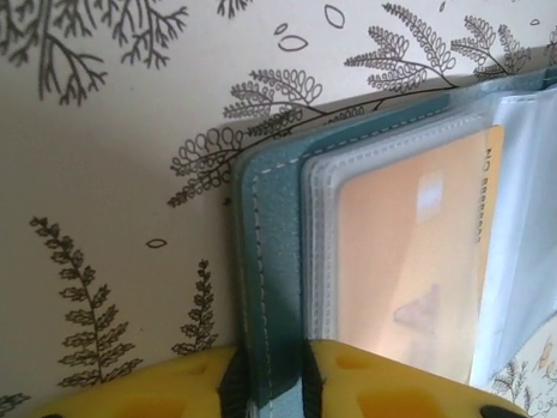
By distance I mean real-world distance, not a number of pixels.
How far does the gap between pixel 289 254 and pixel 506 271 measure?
0.10 metres

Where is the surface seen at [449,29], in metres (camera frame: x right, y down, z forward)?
(0.038, -0.040, 0.103)

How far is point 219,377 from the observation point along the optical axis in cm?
7.4

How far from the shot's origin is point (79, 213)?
0.208 feet

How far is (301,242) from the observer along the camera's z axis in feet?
0.28

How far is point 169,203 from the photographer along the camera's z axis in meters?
0.07

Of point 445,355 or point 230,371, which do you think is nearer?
point 230,371

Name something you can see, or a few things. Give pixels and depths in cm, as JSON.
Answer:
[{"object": "orange card", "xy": [413, 248], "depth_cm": 10.5}]

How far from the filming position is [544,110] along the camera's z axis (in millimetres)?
129

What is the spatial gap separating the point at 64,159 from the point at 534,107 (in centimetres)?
11.8

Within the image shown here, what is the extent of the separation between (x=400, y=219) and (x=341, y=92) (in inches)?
1.17

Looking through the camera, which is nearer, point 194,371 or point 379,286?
point 194,371

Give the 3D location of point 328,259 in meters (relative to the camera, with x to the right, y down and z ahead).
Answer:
(0.009, 0.009, 0.088)

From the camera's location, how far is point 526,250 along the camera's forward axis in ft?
0.51

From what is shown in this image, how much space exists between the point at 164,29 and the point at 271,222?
3.5cm

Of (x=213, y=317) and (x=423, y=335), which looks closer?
(x=213, y=317)

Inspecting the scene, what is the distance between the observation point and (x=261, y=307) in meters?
0.09

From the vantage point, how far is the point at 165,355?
0.267 feet
